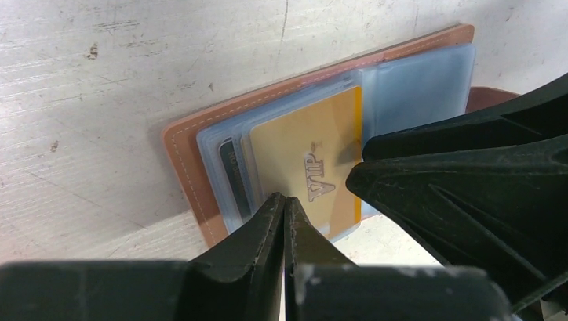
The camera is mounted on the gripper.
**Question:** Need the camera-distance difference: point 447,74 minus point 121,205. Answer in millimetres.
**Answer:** 32

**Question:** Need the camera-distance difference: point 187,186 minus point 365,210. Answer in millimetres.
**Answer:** -58

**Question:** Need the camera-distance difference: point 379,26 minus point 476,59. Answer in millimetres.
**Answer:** -42

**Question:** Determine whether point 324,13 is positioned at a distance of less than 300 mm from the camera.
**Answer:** Yes.

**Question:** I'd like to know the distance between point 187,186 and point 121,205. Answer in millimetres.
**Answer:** 26

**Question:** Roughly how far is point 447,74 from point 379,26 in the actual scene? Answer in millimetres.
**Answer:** 48

